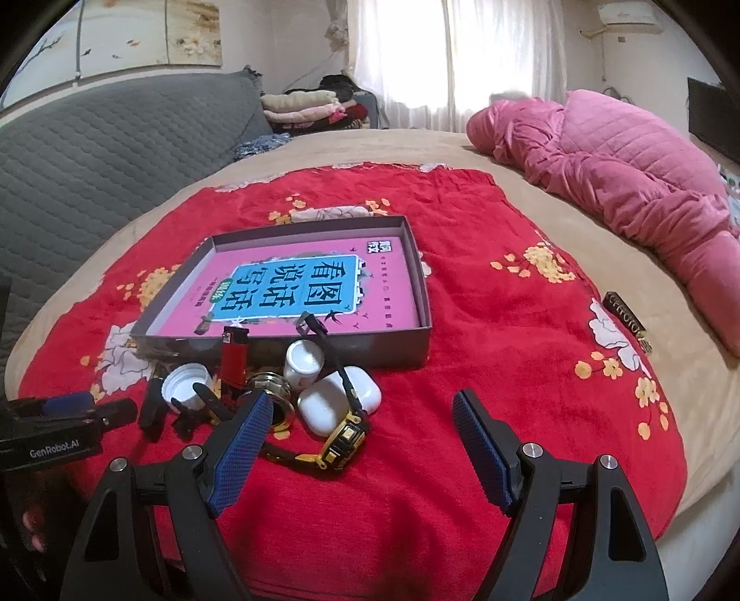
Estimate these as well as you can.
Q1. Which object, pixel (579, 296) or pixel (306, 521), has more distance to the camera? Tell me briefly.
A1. That's pixel (579, 296).

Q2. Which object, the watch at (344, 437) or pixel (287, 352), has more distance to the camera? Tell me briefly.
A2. That's pixel (287, 352).

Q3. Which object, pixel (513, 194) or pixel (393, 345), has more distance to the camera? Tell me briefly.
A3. That's pixel (513, 194).

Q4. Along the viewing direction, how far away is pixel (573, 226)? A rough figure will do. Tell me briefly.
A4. Roughly 44cm.

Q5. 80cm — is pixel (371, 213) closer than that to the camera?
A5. yes

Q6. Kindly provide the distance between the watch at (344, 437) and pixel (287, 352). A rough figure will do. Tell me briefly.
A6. About 7cm.

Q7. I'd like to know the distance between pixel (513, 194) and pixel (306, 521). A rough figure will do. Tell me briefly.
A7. Roughly 71cm.

